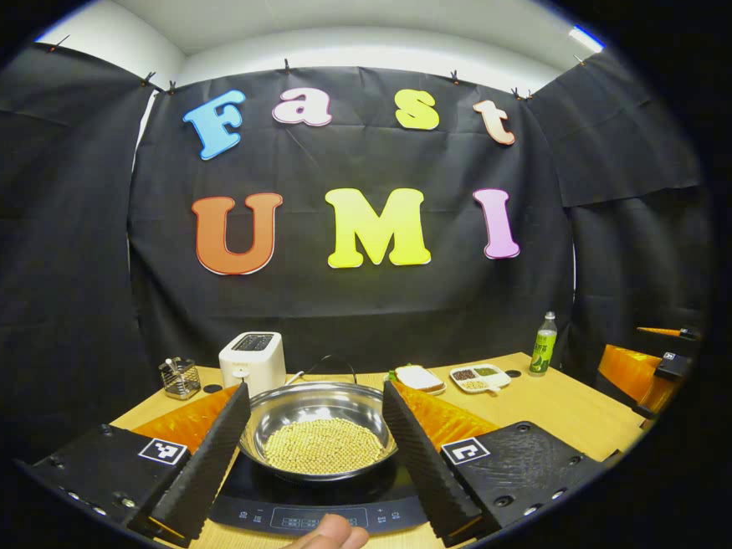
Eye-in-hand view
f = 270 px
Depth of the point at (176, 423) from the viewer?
0.073 m
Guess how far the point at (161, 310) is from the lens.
0.709 m
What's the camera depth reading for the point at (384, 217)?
0.868 m
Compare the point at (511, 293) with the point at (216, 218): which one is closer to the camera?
the point at (216, 218)
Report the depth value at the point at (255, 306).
0.791 m
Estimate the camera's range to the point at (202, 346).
0.742 m
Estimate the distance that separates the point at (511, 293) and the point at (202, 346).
1.107 m
